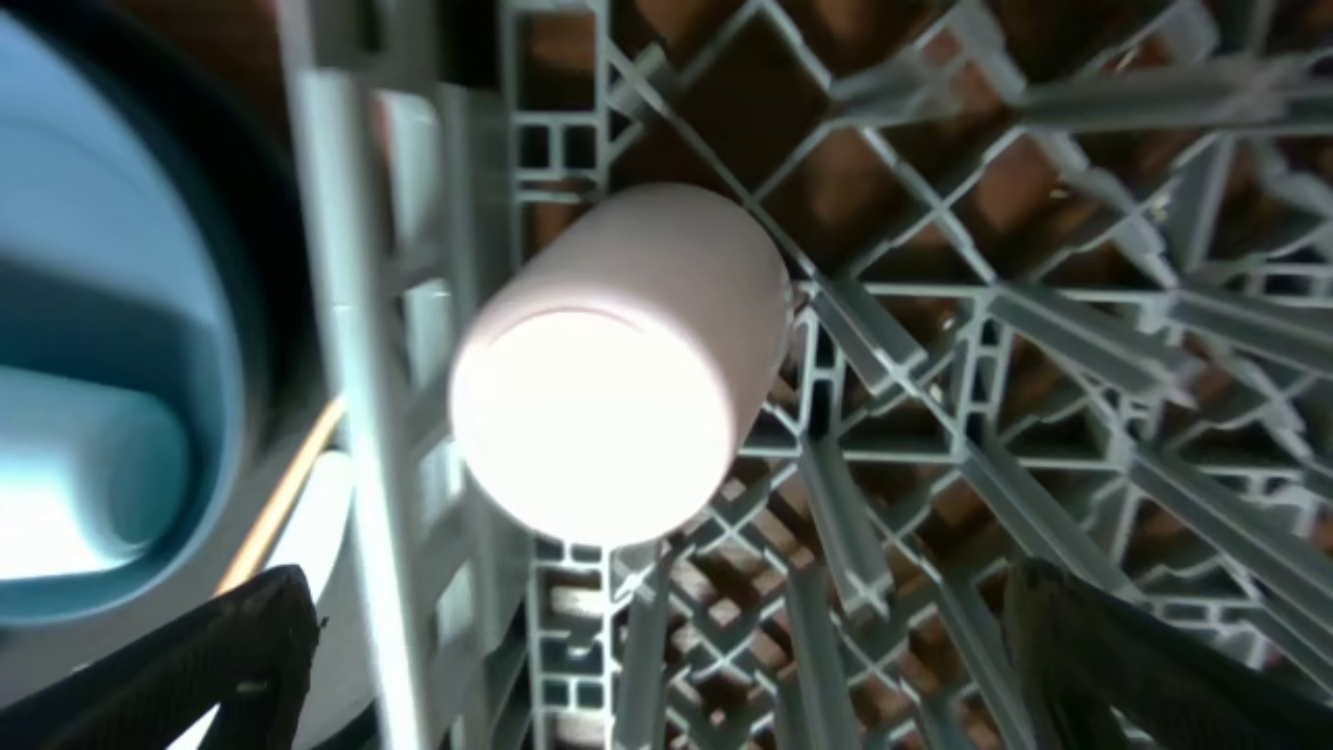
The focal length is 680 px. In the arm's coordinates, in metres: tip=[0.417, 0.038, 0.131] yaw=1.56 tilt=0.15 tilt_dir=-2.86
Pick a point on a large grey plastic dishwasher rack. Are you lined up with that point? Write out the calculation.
Large grey plastic dishwasher rack: pixel (1146, 465)
Where the gripper would land: (669, 499)
Error right in the image ≈ 0.146 m
Error up in the image ≈ -0.024 m (as if seen from straight overhead; perspective puts the point's pixel above the landing spot)
Image right, in the arm's axes = (cos(yaw), sin(yaw)) = (cos(1.56), sin(1.56)) = (0.011, 1.000)
Image up, in the arm's axes = (-sin(yaw), cos(yaw)) = (-1.000, 0.011)
Move = error right · image right + error up · image up = 0.146 · (0.011, 1.000) + (-0.024) · (-1.000, 0.011) = (0.026, 0.146) m
Goal = tip + move = (0.417, 0.038) + (0.026, 0.146) = (0.443, 0.184) m
Length of the move = √(0.026² + 0.146²) = 0.148 m
Lined up (within 0.02 m)? 0.148 ≥ 0.02, so no
